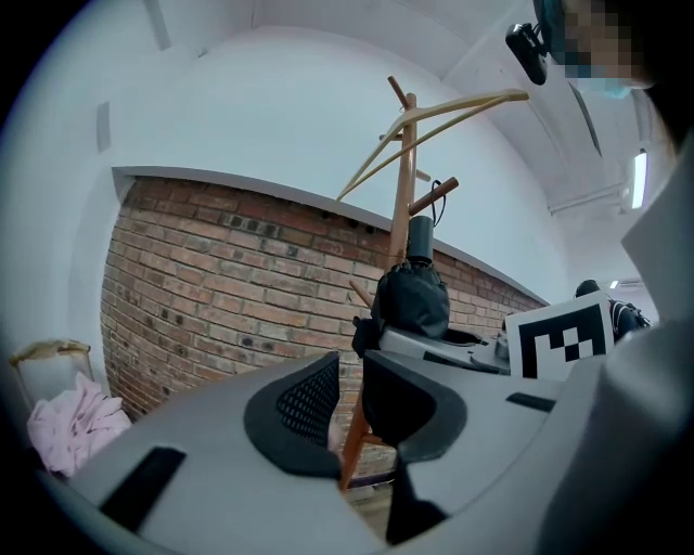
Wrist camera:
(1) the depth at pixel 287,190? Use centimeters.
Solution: approximately 46.9 centimeters
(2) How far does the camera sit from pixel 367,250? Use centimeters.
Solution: approximately 65.7 centimeters
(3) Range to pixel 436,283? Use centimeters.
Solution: approximately 16.6 centimeters
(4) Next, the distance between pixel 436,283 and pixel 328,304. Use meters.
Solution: approximately 0.478 meters
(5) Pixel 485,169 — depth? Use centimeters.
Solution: approximately 78.3 centimeters
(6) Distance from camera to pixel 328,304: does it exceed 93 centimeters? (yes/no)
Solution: no
